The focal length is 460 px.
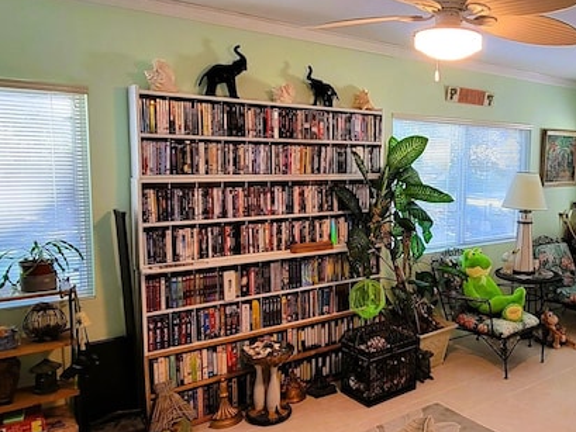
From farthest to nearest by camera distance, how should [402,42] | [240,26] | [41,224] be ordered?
[402,42], [240,26], [41,224]

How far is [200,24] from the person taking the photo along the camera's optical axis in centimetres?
285

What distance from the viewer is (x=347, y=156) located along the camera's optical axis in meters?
3.52

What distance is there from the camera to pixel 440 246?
4501 mm

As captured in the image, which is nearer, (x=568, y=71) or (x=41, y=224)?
(x=41, y=224)

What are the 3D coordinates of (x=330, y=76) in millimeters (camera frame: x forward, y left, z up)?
(3540, -315, 1074)

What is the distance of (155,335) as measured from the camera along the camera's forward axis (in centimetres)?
272

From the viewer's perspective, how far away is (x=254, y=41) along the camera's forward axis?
309cm

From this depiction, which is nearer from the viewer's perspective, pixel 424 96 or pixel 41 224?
pixel 41 224

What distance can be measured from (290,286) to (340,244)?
1.75ft

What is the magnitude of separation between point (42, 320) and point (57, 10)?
1.67m

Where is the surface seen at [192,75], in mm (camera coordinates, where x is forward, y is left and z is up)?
(2869, 617, 903)

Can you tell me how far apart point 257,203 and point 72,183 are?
3.84ft

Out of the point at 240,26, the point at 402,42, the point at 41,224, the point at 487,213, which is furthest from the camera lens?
the point at 487,213

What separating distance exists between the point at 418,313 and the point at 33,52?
3.35 m

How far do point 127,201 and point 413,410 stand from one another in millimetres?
2304

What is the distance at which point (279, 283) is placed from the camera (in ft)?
10.6

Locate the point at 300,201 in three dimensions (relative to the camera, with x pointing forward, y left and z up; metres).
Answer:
(3.31, -0.08, 0.10)

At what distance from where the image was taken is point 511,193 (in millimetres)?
4466

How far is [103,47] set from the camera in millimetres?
2536

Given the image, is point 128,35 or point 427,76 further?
point 427,76

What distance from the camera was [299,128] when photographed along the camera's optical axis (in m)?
3.23

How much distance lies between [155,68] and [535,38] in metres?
1.93
